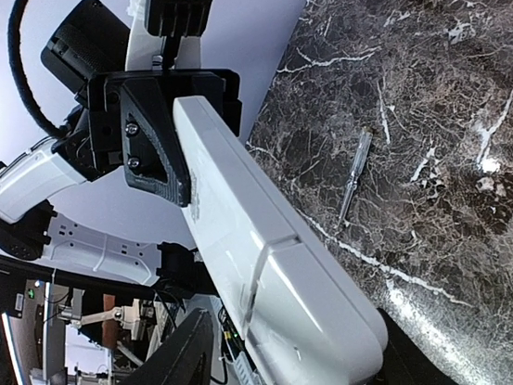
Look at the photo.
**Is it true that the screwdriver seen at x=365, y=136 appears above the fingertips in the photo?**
yes

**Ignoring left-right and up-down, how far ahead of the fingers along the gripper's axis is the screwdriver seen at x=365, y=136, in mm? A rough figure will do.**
264 millimeters

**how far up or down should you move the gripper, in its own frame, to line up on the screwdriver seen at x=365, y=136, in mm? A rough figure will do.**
36 millimeters down

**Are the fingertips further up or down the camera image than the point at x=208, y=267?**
down

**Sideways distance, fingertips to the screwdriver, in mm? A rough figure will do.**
86 millimeters to the right

